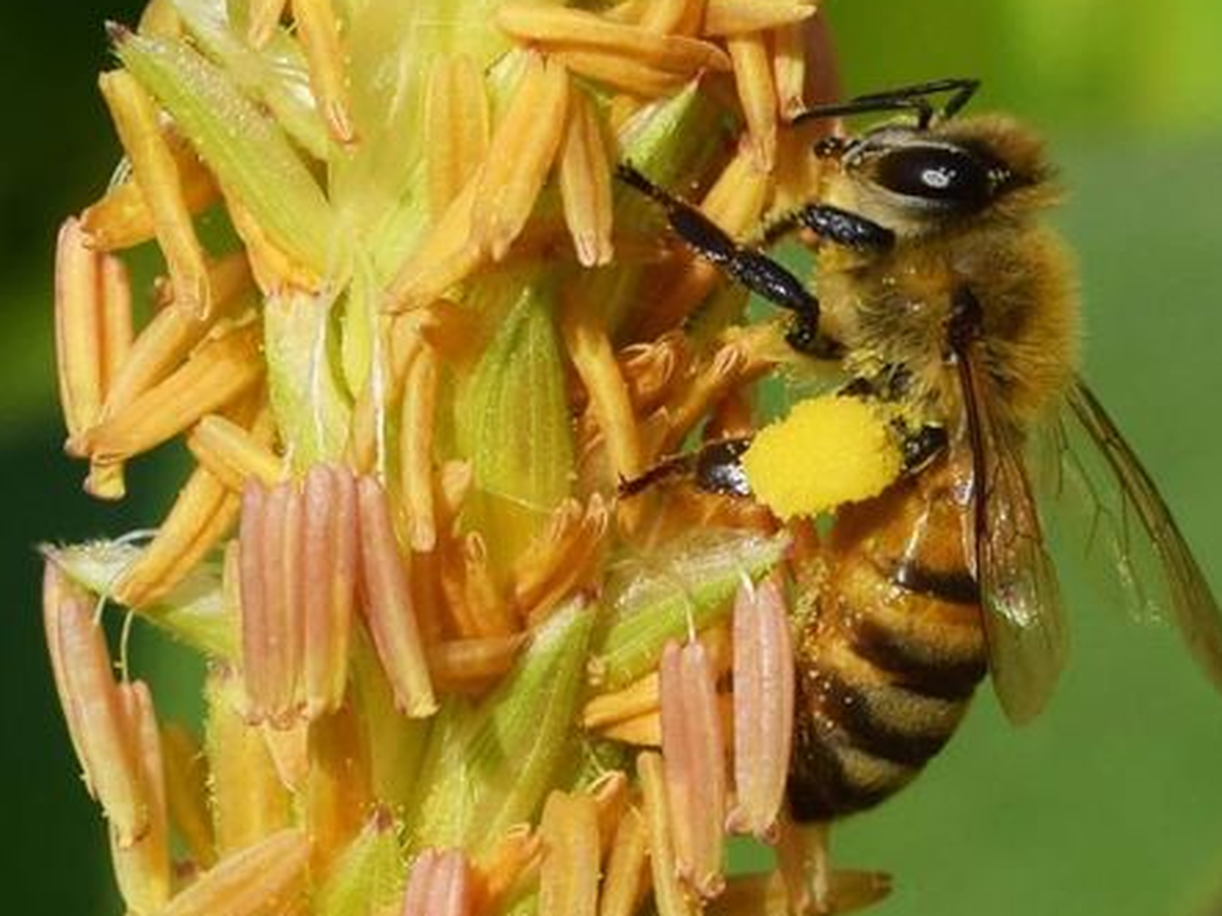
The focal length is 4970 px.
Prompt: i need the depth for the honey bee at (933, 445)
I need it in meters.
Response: 0.096

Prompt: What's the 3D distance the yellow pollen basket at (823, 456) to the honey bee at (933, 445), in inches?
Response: 0.3

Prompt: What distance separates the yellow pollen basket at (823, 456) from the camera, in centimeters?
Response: 8.9

